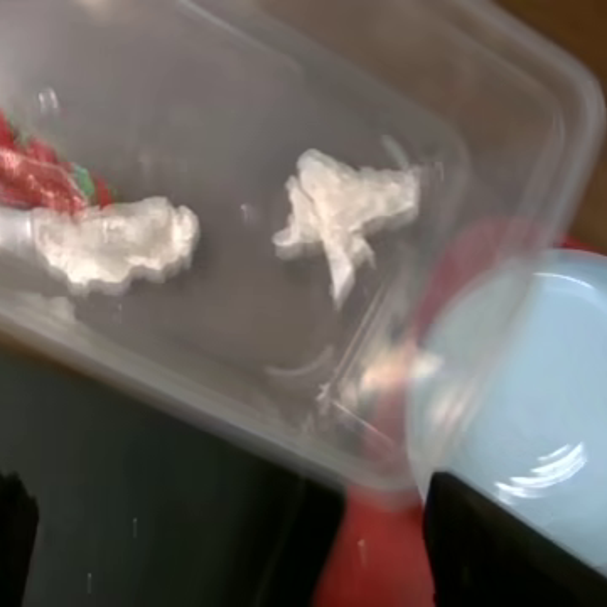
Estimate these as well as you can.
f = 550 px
Q: how far are the fingertips from the plate at pixel column 579, row 445 in centimeters?

Approximately 31.6 centimeters.

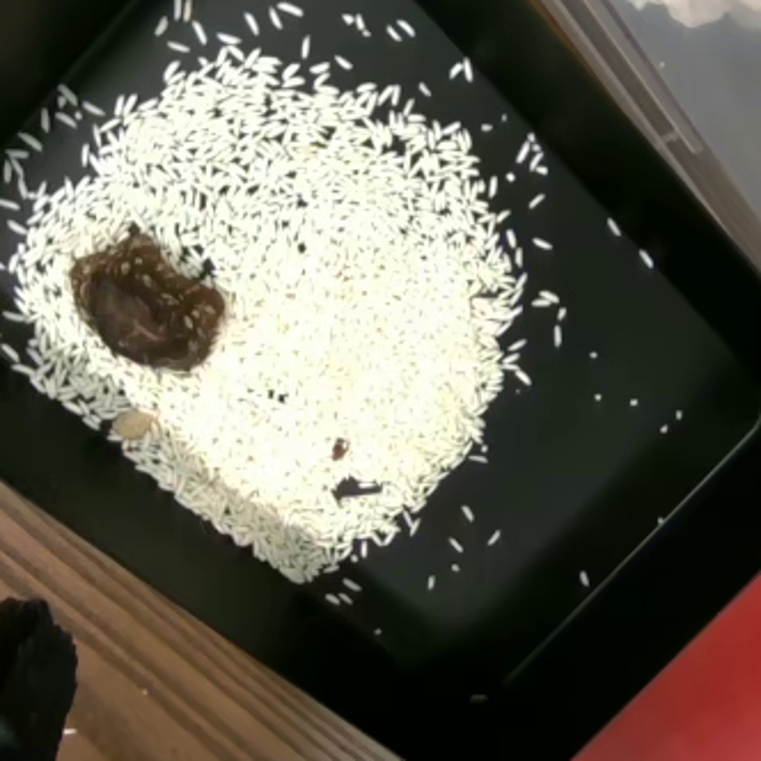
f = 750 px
Q: how far are the fingertips from the black tray at pixel column 510, row 656 in centimeters?

Approximately 20.4 centimeters.

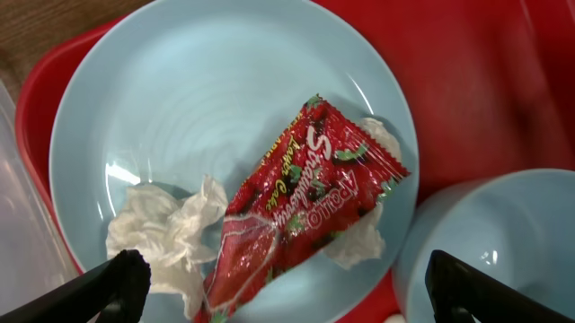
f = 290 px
Q: how far are the fingertips from the light blue plate at pixel column 194, row 82 in centimeters?

Approximately 11.2 centimeters.

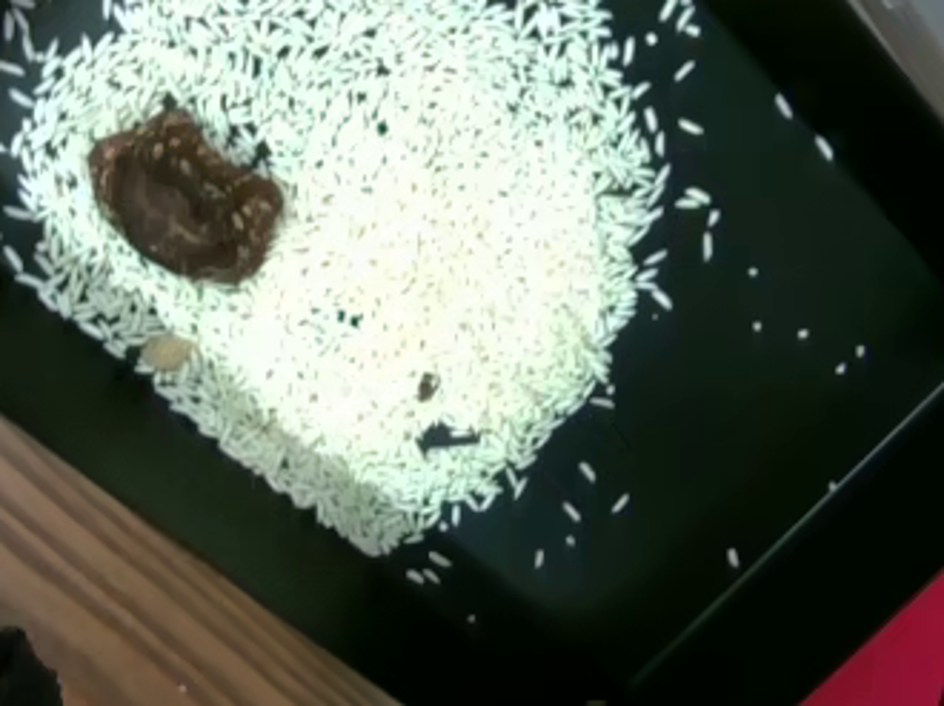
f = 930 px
Q: how far are the fingertips from the black tray at pixel column 825, row 455 in centimeters?

Approximately 19.9 centimeters.

